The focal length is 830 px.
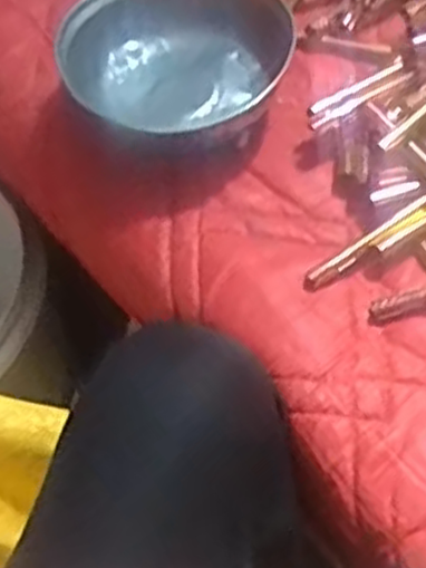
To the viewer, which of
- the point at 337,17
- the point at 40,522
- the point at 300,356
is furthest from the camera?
the point at 337,17

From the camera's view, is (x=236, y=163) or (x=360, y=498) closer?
(x=360, y=498)

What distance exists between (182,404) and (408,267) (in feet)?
0.503

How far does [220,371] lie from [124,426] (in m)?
0.052

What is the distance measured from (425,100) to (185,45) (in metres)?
0.178

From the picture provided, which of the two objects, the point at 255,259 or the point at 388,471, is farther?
the point at 255,259

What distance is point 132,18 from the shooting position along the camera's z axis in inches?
21.48

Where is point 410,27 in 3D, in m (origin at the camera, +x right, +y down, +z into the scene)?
(0.127, -0.164, 0.523)

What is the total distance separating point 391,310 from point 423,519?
112 millimetres

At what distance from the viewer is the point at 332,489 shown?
400 mm

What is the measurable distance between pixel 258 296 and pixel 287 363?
0.144 ft

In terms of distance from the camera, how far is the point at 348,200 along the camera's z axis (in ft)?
1.583

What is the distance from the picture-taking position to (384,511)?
0.387 meters

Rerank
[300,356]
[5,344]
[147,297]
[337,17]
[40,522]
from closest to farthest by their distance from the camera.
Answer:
[40,522], [300,356], [147,297], [337,17], [5,344]

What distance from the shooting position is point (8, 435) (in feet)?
1.792

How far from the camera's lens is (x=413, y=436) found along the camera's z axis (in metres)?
0.401

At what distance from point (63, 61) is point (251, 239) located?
0.165 m

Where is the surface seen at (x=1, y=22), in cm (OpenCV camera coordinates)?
(-15.8, -19.6, 63.8)

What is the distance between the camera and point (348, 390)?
1.372 ft

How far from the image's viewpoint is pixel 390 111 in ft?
1.631

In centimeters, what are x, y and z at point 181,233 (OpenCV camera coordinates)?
(-1.8, -2.9, 48.3)

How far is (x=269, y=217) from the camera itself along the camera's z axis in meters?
0.484
